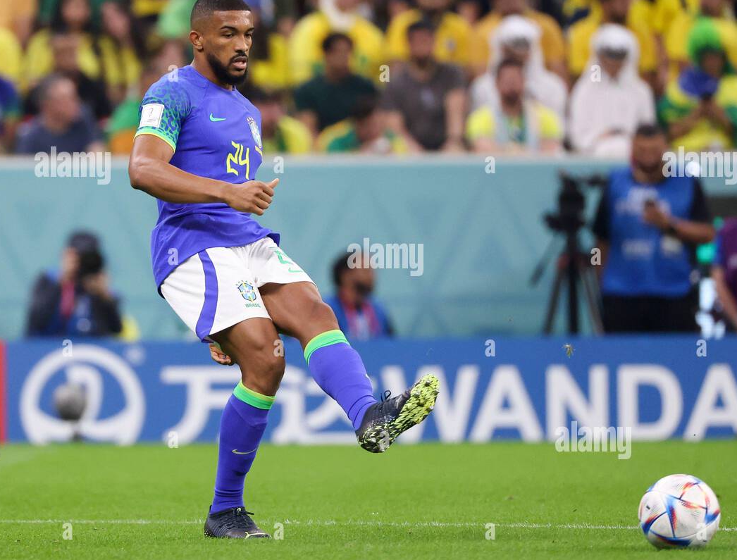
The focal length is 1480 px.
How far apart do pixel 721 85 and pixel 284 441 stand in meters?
5.53

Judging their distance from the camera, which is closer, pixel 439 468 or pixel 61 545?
pixel 61 545

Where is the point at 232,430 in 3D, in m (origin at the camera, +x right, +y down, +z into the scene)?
(-0.60, 0.66, 6.50)

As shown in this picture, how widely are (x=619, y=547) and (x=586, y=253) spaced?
23.4 ft

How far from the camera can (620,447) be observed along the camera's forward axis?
452 inches

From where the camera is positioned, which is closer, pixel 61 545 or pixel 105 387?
pixel 61 545

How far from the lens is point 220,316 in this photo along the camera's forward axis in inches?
249

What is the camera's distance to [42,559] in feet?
19.3

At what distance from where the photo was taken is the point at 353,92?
13.9 m

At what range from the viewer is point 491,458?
10872 millimetres

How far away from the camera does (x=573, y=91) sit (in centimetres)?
1398

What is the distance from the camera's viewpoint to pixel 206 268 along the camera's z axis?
6396 mm

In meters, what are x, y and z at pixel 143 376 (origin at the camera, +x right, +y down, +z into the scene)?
(-1.91, 0.82, 12.57)

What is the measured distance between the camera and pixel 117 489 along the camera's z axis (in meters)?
8.96

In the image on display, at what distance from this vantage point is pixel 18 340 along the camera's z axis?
42.3ft

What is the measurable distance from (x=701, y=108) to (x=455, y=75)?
7.73 ft

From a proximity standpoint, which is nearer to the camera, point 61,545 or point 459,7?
point 61,545

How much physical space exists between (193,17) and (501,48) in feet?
26.0

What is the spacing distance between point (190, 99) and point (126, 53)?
8.50 m

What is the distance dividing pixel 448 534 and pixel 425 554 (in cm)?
77

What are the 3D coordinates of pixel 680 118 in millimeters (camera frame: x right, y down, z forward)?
(2968, -1532, 14025)

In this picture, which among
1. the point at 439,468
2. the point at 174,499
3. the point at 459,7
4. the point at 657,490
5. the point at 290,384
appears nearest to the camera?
the point at 657,490

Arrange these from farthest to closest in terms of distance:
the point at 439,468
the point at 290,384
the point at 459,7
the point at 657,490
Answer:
1. the point at 459,7
2. the point at 290,384
3. the point at 439,468
4. the point at 657,490
